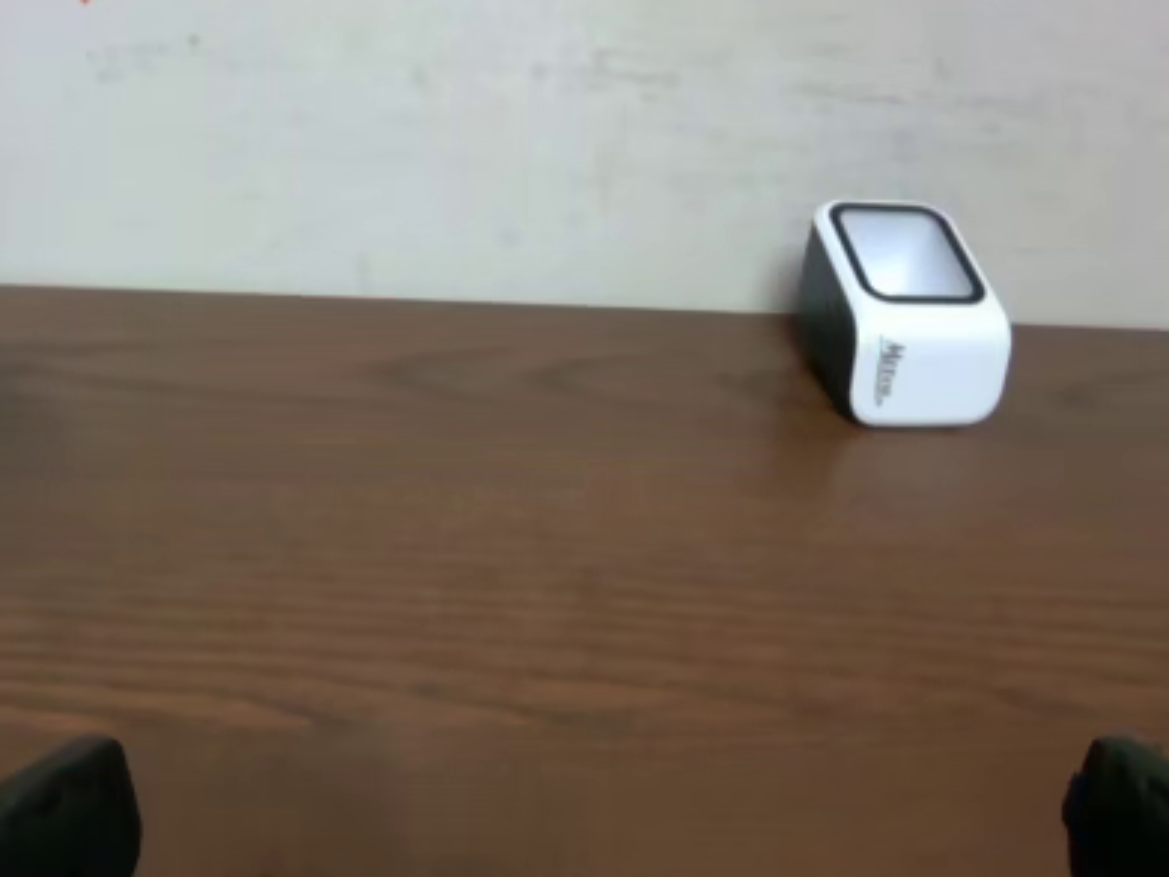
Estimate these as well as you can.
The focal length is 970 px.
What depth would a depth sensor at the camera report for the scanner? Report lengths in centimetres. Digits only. 48.3
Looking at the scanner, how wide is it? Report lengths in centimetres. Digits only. 12.1
